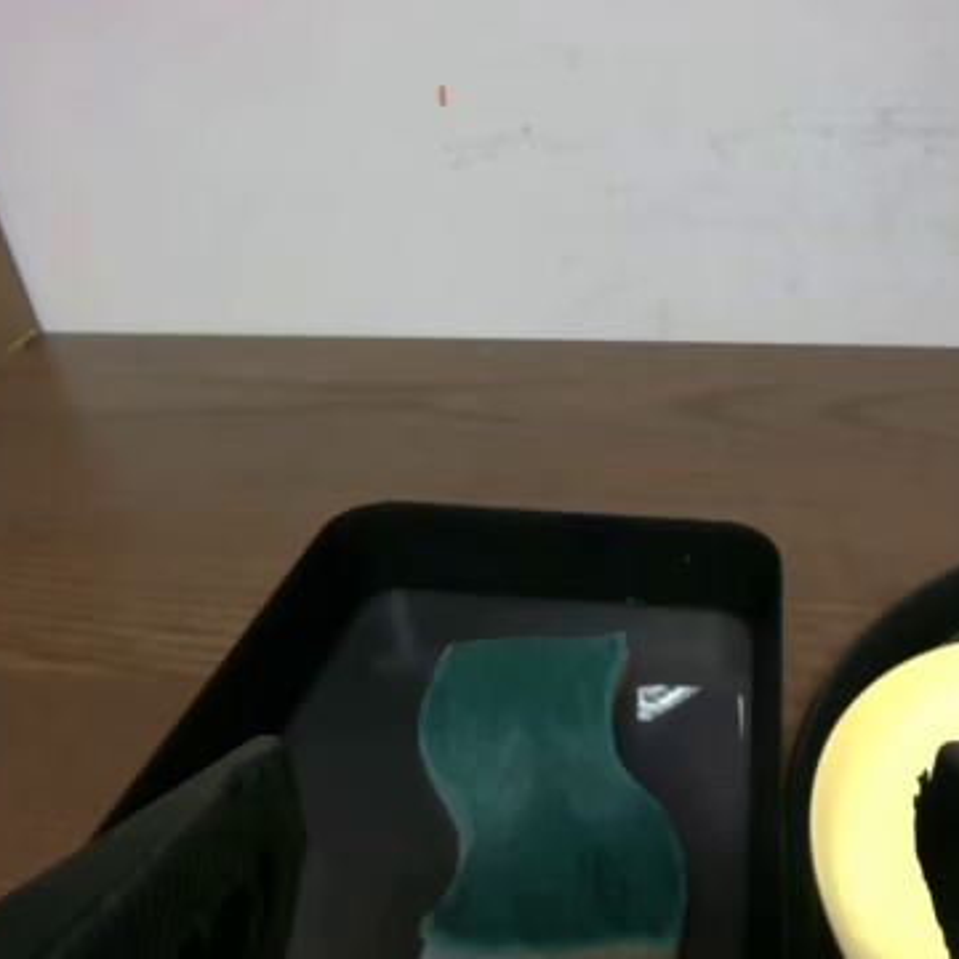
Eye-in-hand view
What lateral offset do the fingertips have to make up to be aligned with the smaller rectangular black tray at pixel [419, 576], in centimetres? 8.4 to the left
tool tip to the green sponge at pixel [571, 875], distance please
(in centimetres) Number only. 15.5
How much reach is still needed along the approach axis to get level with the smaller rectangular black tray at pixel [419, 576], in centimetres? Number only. 25.3
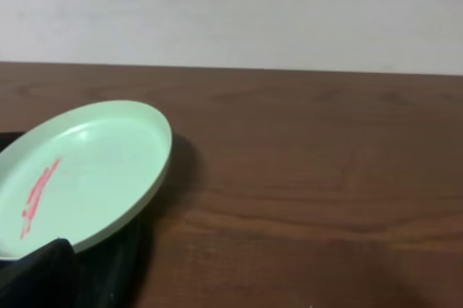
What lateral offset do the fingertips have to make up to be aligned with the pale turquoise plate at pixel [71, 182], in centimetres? 17.4 to the left
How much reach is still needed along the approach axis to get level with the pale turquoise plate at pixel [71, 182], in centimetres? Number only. 22.9
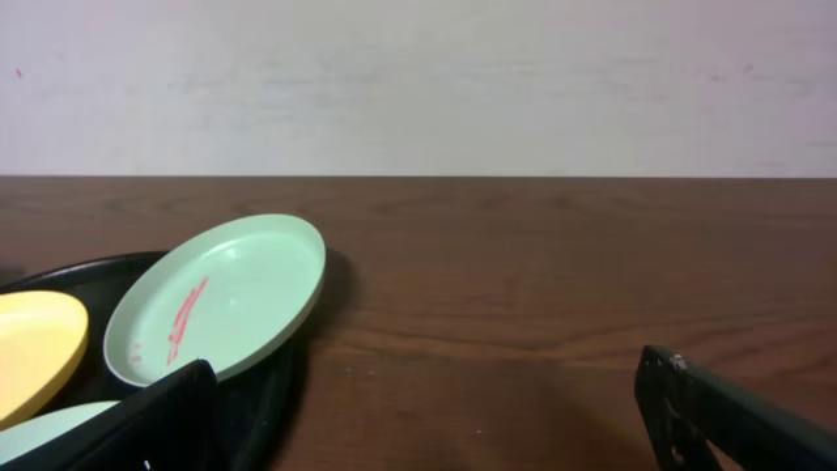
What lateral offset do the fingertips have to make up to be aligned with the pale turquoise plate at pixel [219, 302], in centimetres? 16.9 to the left
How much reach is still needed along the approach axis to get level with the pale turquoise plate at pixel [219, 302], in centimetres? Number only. 23.2
